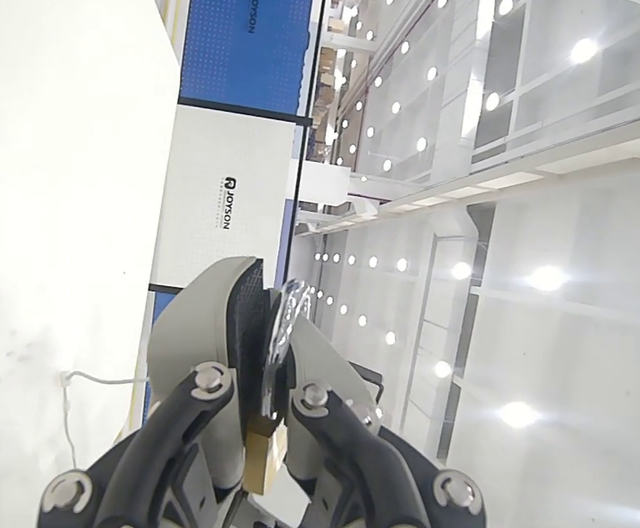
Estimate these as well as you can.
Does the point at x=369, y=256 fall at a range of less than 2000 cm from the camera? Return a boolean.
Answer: true
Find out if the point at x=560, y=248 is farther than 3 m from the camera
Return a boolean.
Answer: true
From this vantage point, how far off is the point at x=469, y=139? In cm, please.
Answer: 806.5 cm
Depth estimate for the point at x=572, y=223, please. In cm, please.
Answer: 698.9 cm
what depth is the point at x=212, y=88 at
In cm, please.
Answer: 295.2 cm
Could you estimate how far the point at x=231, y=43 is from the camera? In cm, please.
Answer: 294.1 cm
